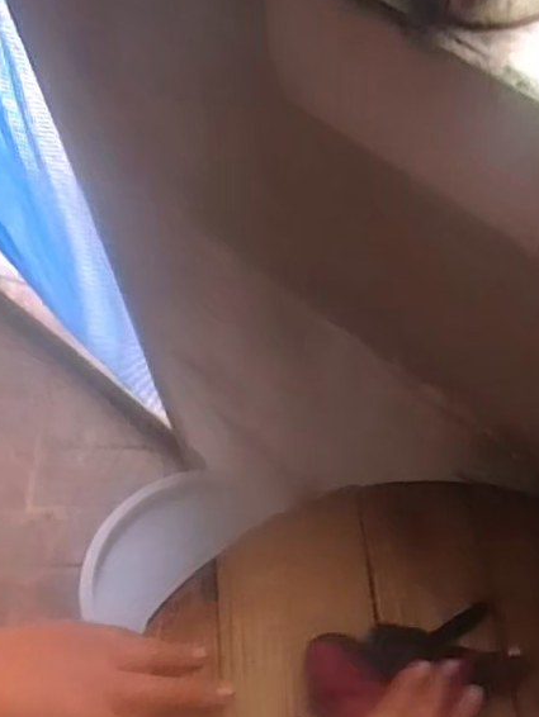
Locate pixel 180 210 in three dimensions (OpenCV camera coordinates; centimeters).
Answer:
(-7.2, -12.4, 75.1)

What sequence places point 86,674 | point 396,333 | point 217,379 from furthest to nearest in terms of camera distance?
point 217,379 > point 396,333 > point 86,674

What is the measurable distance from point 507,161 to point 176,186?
37.2 centimetres

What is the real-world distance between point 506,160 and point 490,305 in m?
0.120

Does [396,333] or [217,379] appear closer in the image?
[396,333]

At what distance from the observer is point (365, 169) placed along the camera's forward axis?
516 millimetres

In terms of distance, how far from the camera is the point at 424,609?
0.504 meters

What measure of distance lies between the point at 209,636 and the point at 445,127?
13.87 inches

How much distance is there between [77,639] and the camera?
0.463 metres

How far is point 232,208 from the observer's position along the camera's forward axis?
2.222 feet

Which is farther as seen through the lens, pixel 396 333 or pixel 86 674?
pixel 396 333

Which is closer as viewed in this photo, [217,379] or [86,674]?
[86,674]

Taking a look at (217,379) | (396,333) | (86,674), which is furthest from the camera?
(217,379)

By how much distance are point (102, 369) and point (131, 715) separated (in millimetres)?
1130

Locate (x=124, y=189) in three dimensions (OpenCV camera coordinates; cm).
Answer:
(-12.6, -14.8, 79.9)

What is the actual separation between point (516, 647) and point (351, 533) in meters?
0.143

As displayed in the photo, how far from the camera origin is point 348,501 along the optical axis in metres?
0.557

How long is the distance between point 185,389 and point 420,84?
2.196 ft

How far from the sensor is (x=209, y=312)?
870 mm

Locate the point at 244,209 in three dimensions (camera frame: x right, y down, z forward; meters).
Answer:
(-0.014, -0.113, 0.666)

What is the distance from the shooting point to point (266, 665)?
498mm

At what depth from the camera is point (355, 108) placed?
0.480 m

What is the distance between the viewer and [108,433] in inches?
58.34
